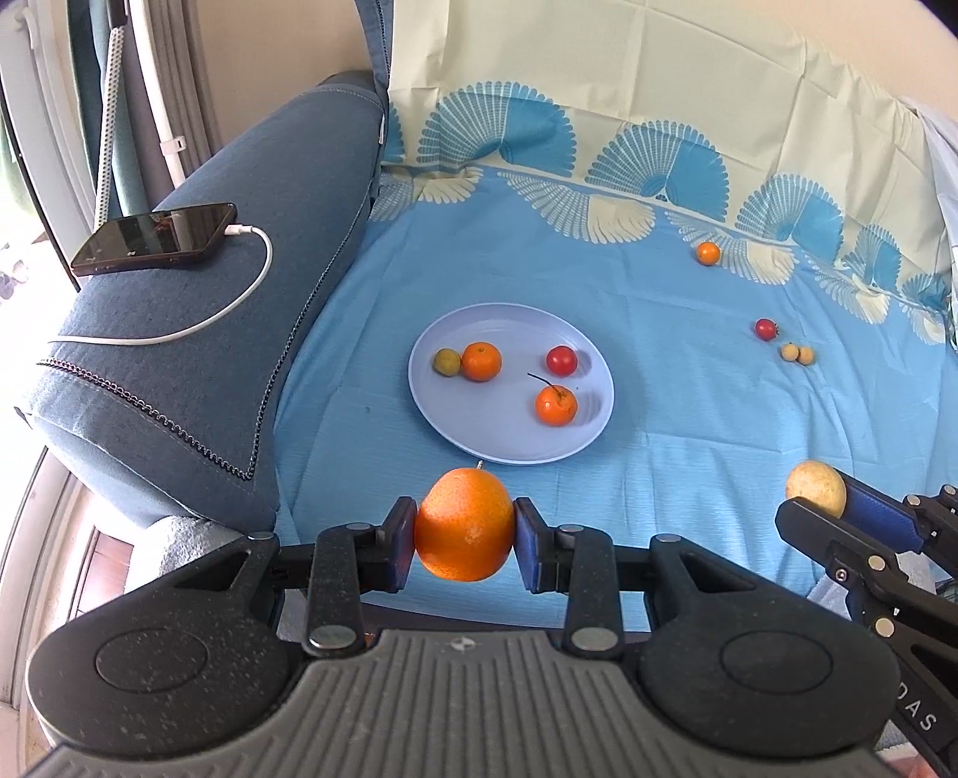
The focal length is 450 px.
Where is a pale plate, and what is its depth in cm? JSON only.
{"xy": [458, 438], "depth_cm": 38.8}
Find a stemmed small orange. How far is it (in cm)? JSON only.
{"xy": [555, 404], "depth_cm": 39.1}
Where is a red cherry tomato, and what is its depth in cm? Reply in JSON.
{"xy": [561, 359], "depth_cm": 43.5}
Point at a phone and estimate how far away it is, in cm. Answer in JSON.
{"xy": [156, 238], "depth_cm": 28.6}
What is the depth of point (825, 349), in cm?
51.6
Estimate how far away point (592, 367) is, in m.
0.444
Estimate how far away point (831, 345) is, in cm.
52.0
